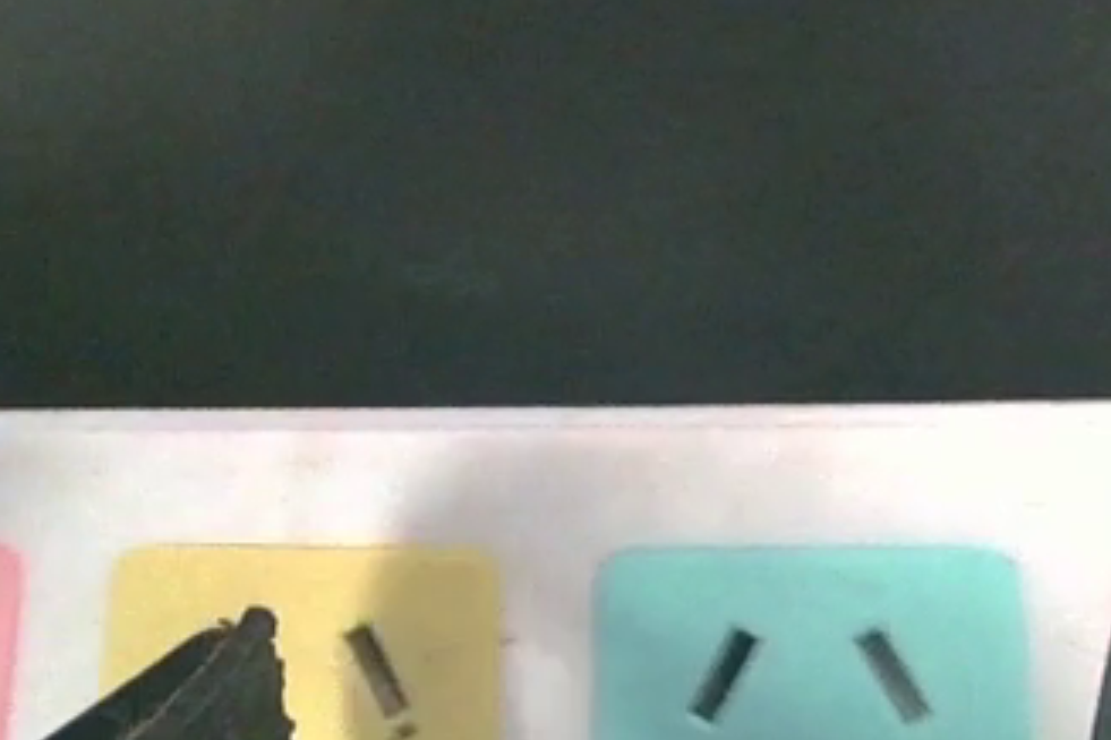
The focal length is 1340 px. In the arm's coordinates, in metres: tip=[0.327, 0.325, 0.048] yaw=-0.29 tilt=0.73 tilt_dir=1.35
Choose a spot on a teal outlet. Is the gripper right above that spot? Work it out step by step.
Teal outlet: pixel (810, 707)
Where the gripper would land: (702, 688)
Offset right in the picture ≈ 0.009 m
Offset up in the picture ≈ -0.002 m
Picture right, in the arm's axes = (cos(yaw), sin(yaw)) = (cos(-0.29), sin(-0.29)) = (0.958, -0.286)
Picture up, in the arm's axes = (-sin(yaw), cos(yaw)) = (0.286, 0.958)
Move = offset right · picture right + offset up · picture up = 0.009 · (0.958, -0.286) + (-0.002) · (0.286, 0.958) = (0.008, -0.004) m
Target = tip + move = (0.327, 0.325) + (0.008, -0.004) = (0.335, 0.321) m
Length of the move = √(0.008² + (-0.004)²) = 0.009 m
Lined up (within 0.02 m)? 0.009 < 0.02, so yes
